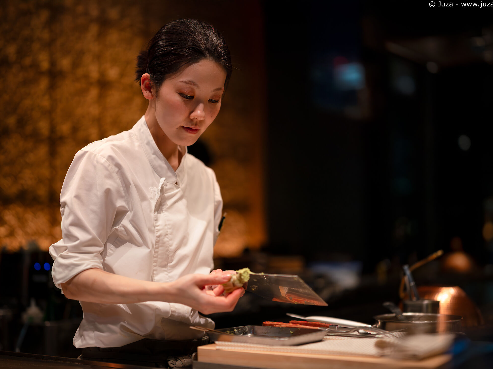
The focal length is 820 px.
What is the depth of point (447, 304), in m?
1.948
